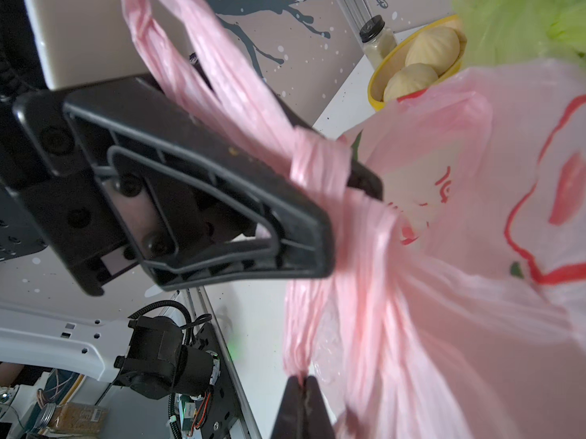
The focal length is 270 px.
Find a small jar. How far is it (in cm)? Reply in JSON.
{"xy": [379, 42], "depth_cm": 46.3}
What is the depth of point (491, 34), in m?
0.171
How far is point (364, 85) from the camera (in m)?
0.593
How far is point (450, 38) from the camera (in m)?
0.388
